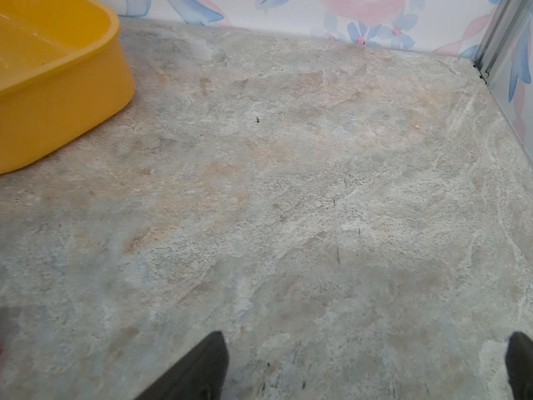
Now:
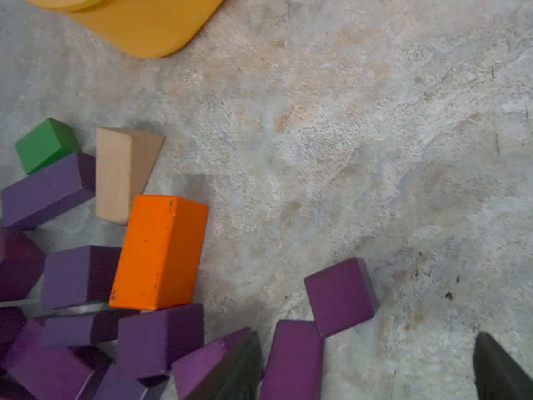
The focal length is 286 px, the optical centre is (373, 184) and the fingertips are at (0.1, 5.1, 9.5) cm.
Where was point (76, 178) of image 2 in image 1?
out of view
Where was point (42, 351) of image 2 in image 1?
out of view
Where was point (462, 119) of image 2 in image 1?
[310, 237]
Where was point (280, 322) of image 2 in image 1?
out of view
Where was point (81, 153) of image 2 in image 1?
out of view
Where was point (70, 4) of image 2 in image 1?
out of view
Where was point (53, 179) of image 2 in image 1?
out of view
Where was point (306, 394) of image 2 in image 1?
out of view
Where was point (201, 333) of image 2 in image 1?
out of view
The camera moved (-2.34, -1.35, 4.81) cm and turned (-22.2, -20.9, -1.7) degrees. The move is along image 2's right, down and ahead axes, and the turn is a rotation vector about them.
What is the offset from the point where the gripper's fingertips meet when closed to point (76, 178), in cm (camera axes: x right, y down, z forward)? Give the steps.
In image 1: out of view, so can't triangulate
Estimated depth ~ 20.0 cm
Right of the camera = (x - centre x) * depth / focal length = (76 - 373) * 20.0 / 286 = -20.8 cm
Down from the camera = (y - centre y) * depth / focal length = (178 - 184) * 20.0 / 286 = -0.4 cm
Offset = (right, down, depth) - fingertips = (-20.8, -0.4, 20.0) - (0.1, 5.1, 9.5) = (-20.9, -5.5, 10.5) cm
Would the fingertips close on that exact spot? no
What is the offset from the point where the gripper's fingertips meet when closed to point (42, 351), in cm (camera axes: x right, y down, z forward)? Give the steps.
In image 1: out of view, so can't triangulate
Estimated depth ~ 17.4 cm
Right of the camera ~ -20.2 cm
Down from the camera ~ 9.5 cm
Offset = (right, down, depth) - fingertips = (-20.2, 9.5, 17.4) - (0.1, 5.1, 9.5) = (-20.3, 4.4, 7.9) cm
Would the fingertips close on that exact spot? no
